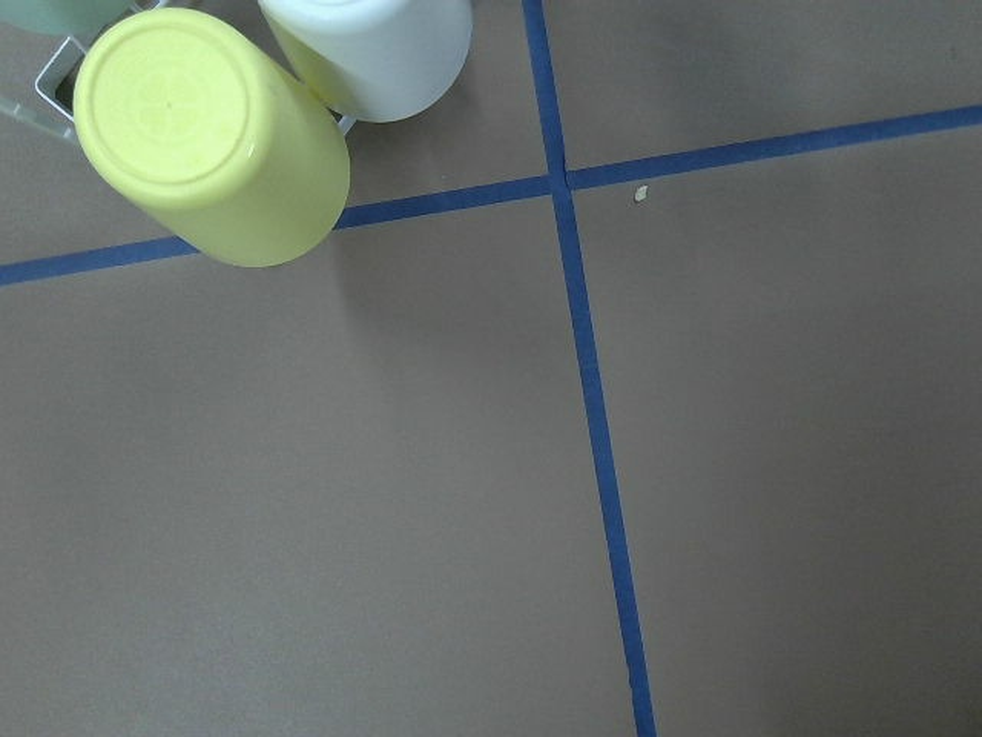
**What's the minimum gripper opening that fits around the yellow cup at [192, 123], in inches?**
roughly 2.2 inches

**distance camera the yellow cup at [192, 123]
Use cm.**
Maybe 19.8 centimetres.

